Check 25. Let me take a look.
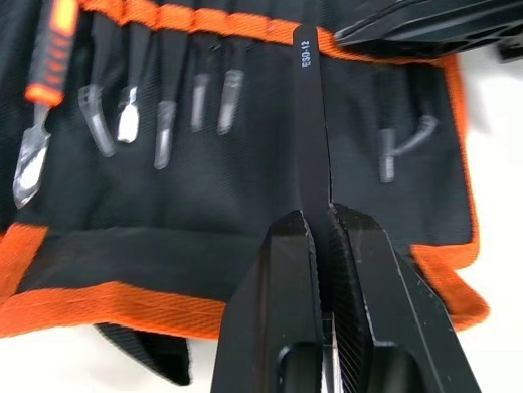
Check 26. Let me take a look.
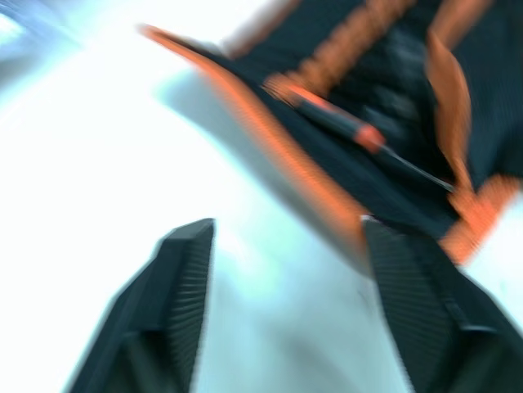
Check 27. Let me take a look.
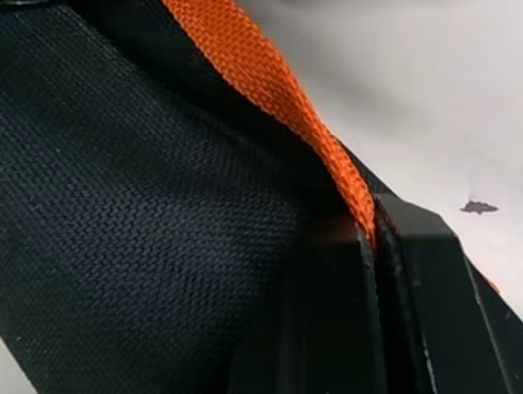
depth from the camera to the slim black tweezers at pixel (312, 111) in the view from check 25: 0.109 metres.
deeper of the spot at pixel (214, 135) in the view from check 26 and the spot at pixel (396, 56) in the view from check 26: The spot at pixel (214, 135) in the view from check 26.
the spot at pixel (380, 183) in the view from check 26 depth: 0.115 metres.
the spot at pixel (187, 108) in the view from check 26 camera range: 0.180 metres.
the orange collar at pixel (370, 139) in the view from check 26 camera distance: 0.118 metres.
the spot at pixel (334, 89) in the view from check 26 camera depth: 0.141 metres.
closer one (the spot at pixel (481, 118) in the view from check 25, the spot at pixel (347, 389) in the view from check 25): The spot at pixel (347, 389) in the view from check 25.
